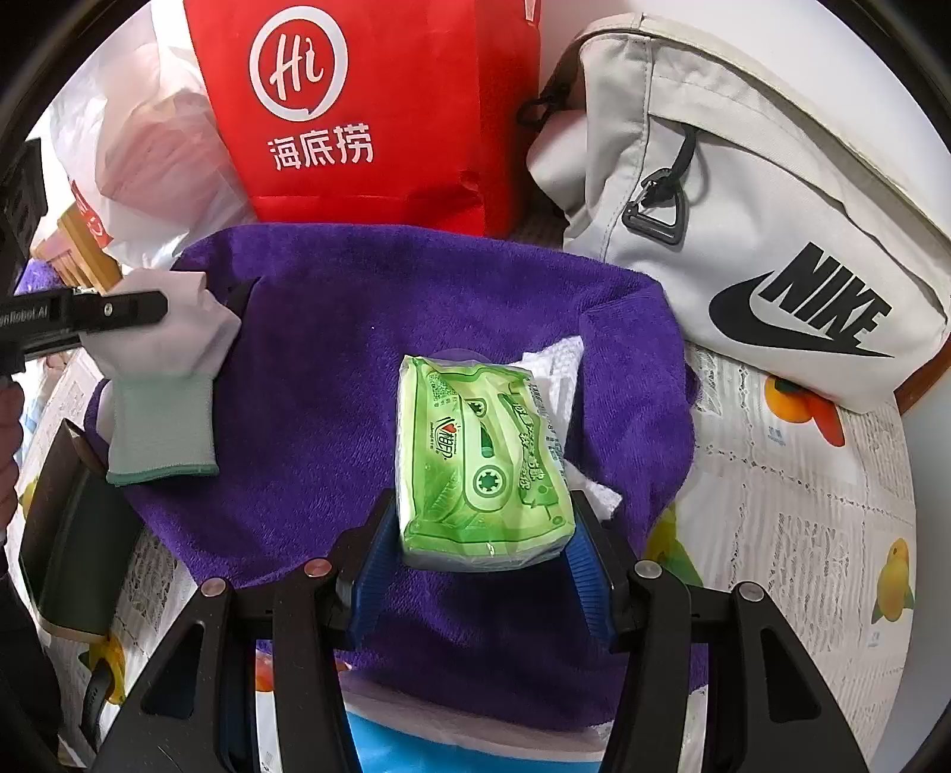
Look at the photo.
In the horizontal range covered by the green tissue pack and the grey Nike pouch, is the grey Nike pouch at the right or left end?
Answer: Right
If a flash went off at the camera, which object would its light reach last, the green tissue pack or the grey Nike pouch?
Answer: The grey Nike pouch
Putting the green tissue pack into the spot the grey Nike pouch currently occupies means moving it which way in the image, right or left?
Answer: Right
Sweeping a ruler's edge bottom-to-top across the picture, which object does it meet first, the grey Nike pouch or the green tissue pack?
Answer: The green tissue pack
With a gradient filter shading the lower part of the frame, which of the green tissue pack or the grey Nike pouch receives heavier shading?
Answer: The green tissue pack
